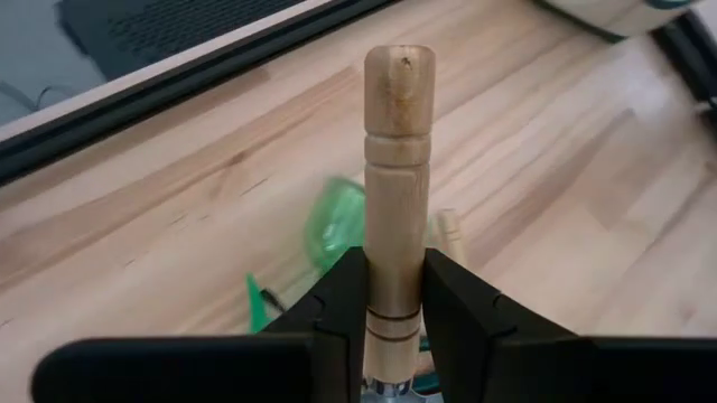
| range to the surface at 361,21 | 37.1 cm |
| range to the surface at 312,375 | 3.9 cm |
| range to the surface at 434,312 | 8.6 cm |
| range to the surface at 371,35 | 37.1 cm |
